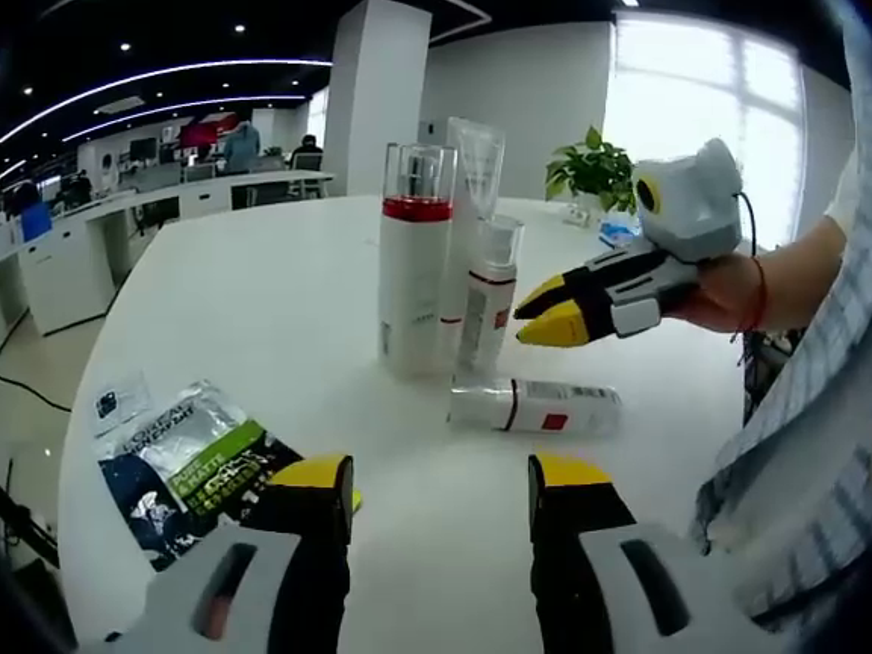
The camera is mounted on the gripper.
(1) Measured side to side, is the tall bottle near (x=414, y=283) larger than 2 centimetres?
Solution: yes
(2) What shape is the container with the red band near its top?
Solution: It is a tall, upright cylinder.
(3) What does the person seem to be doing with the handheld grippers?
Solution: Handling or arranging skincare products
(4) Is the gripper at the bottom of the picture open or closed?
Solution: Open
